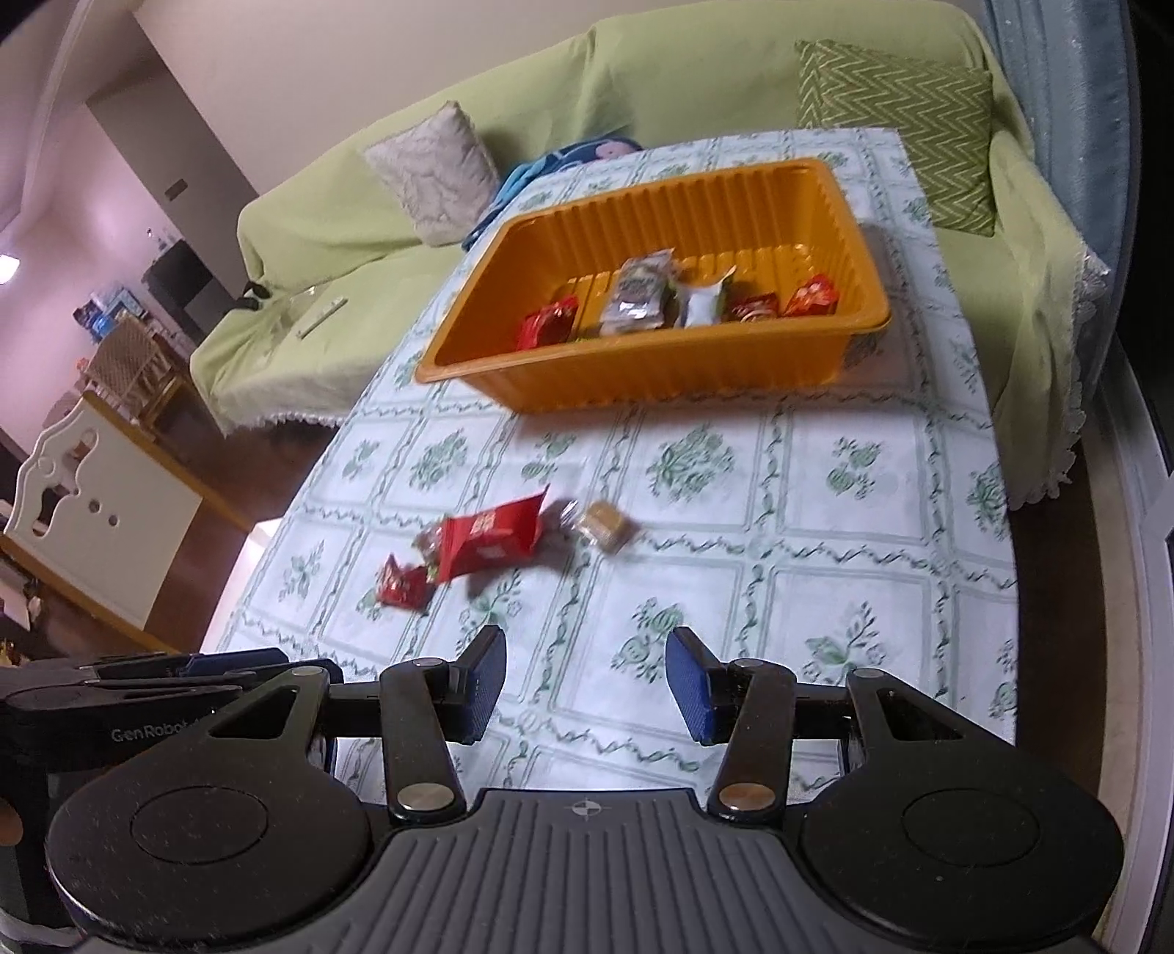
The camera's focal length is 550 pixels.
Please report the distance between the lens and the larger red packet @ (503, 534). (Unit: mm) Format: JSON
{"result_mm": 274}

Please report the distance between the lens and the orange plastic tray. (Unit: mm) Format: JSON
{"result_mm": 362}

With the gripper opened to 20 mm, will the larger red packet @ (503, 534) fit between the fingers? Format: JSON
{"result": false}

